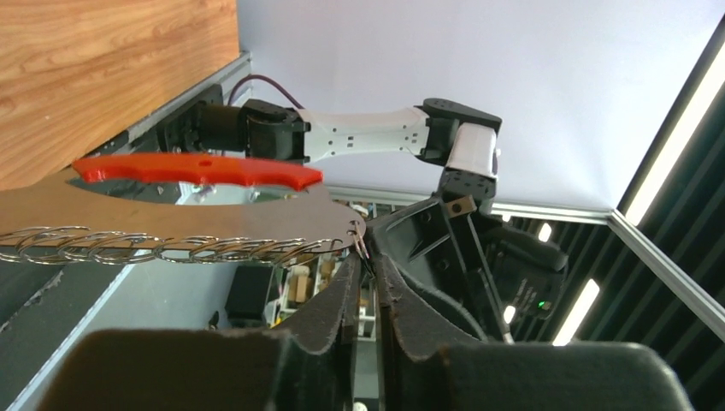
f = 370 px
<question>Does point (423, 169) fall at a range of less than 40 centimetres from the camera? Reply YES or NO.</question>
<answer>NO</answer>
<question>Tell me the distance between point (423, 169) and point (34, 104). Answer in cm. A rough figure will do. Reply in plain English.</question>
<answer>The distance separating point (423, 169) and point (34, 104) is roughly 71 centimetres.</answer>
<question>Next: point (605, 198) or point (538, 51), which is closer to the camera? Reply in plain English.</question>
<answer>Of point (538, 51) and point (605, 198), the one nearer the lens is point (538, 51).</answer>
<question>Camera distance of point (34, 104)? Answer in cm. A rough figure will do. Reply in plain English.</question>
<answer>Seen from the camera, point (34, 104) lies at a depth of 25 centimetres.</answer>
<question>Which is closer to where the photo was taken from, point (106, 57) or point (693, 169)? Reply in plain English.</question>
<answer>Between point (106, 57) and point (693, 169), the one that comes first in depth is point (106, 57).</answer>
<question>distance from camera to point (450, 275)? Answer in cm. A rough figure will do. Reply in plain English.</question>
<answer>Seen from the camera, point (450, 275) lies at a depth of 22 centimetres.</answer>
